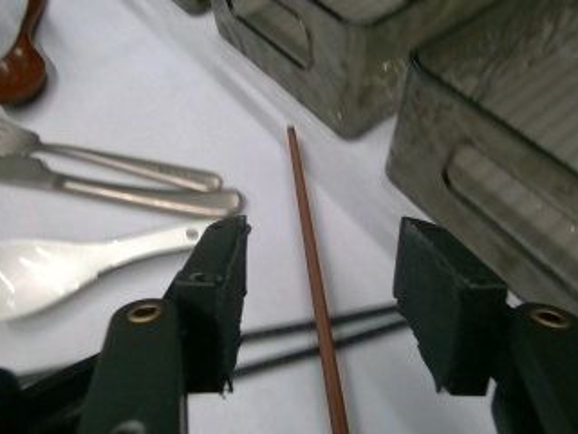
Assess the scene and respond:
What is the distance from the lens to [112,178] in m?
0.234

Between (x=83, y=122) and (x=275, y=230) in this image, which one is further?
(x=83, y=122)

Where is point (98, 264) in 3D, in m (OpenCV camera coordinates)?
(-0.094, 0.024, 0.192)

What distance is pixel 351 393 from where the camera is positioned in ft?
0.542

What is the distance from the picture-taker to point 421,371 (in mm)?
167

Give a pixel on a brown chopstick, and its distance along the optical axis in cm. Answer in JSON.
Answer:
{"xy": [311, 263], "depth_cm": 19.1}

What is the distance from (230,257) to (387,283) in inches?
4.97

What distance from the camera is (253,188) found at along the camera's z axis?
222mm

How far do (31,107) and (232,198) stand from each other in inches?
6.94

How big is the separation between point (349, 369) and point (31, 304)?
0.151m

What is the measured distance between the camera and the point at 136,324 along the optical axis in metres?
0.065

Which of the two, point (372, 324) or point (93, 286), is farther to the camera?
point (93, 286)

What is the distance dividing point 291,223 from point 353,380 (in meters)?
0.082

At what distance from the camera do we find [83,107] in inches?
10.57

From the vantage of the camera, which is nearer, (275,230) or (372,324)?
(372,324)

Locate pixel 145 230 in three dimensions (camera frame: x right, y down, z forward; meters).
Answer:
(-0.079, 0.007, 0.214)

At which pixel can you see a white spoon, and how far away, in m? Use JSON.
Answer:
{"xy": [55, 266], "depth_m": 0.195}

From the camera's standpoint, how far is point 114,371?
5.5cm

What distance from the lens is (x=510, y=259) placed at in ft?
0.553
